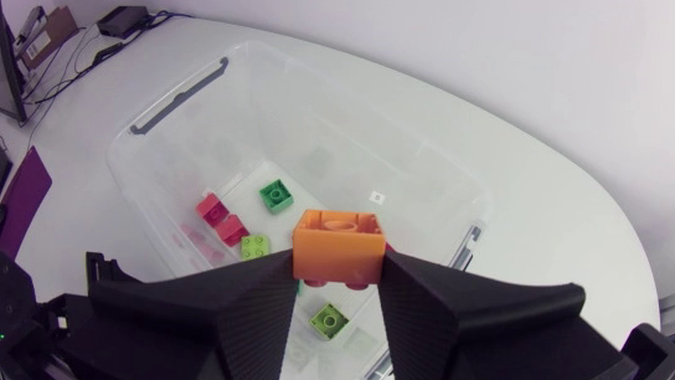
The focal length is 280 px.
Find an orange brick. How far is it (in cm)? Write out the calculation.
Location: (339, 245)
Endpoints: (294, 246), (384, 252)
Apparent span = √((384 - 294)² + (252 - 246)²) = 90 px
Actual span ≈ 3.0 cm
Distance from the camera = focal length · actual span / apparent span = 280 · 3.0 / 90 = 9.3 cm
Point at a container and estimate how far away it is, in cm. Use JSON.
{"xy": [179, 96], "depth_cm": 23.2}
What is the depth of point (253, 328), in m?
0.055
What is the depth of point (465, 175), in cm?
18.9
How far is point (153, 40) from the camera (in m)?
0.576
